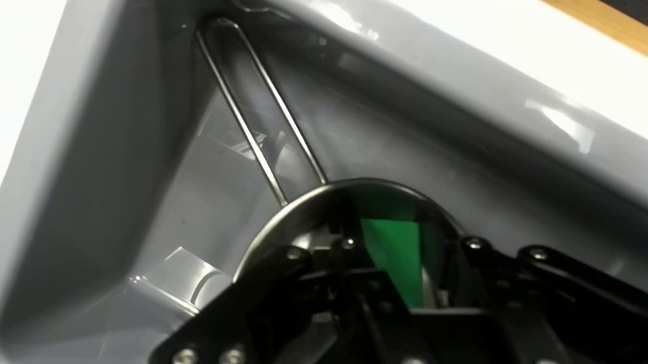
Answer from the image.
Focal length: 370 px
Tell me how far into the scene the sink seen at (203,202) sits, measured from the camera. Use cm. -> 19
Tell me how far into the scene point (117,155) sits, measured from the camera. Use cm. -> 15
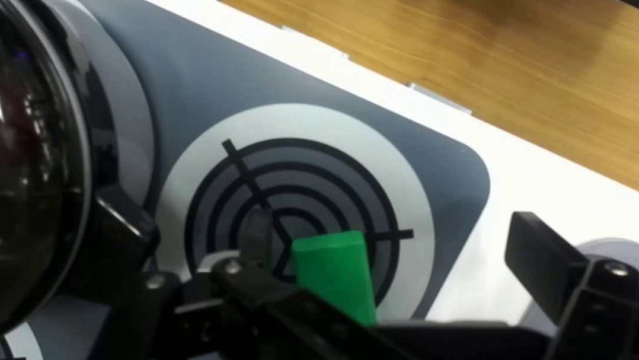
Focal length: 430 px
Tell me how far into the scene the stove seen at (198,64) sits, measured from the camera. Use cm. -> 17
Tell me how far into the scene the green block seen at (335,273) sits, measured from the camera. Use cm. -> 17
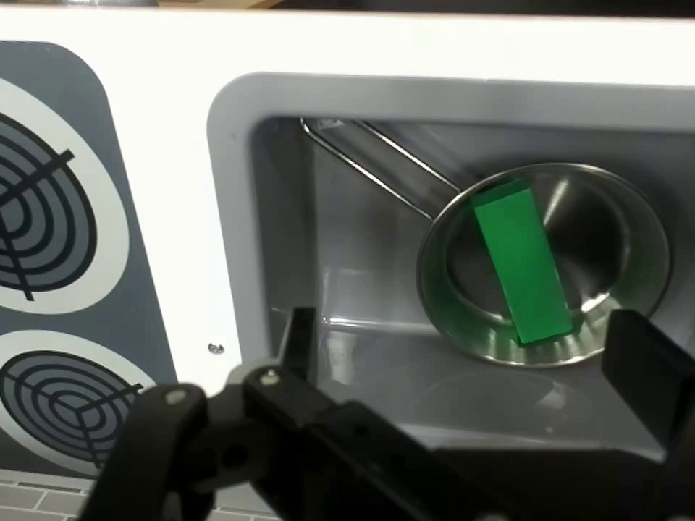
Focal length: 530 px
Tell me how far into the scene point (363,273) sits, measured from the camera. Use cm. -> 31
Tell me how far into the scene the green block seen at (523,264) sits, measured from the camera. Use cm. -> 27
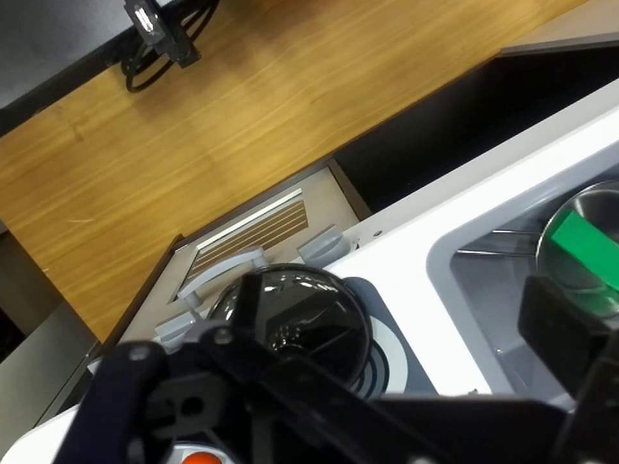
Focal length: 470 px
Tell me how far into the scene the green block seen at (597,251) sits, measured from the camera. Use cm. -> 40
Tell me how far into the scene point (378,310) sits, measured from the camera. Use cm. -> 35
